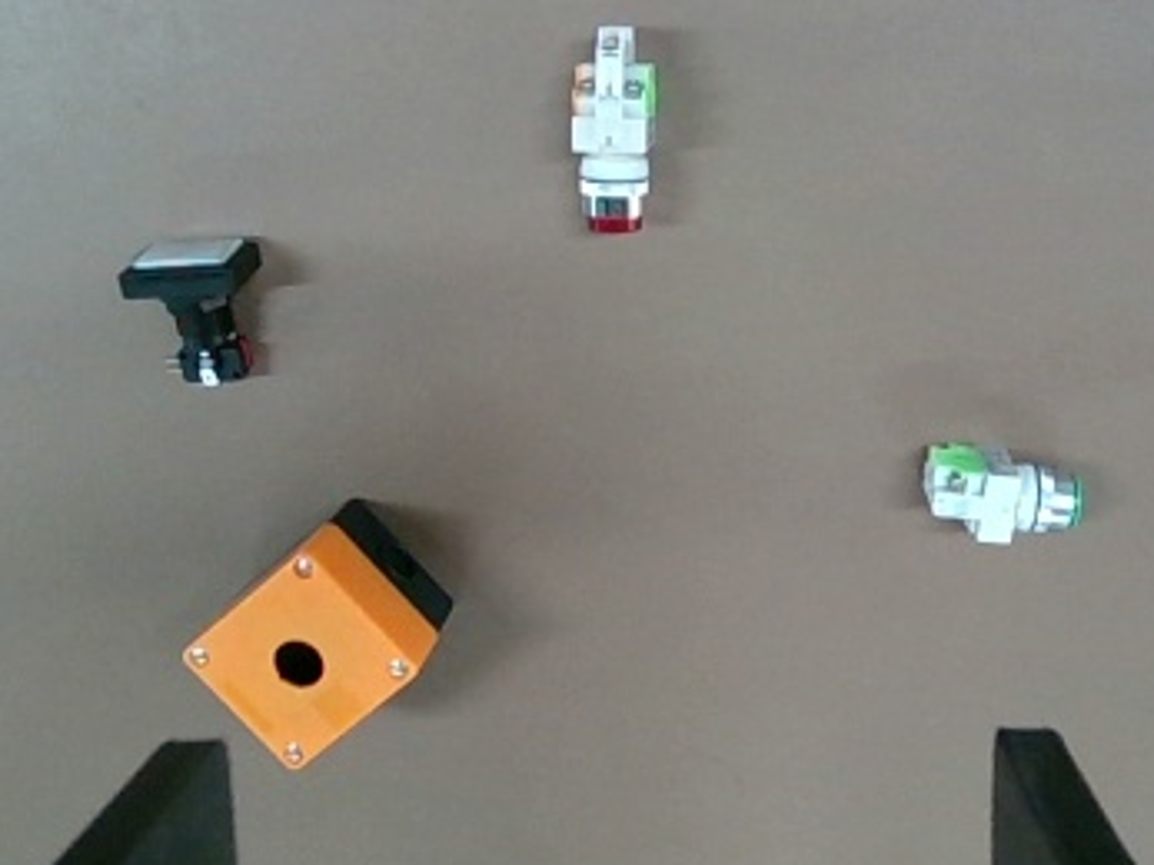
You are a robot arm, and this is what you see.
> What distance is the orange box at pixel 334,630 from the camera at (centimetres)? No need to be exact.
54 centimetres
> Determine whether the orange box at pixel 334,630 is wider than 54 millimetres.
Yes
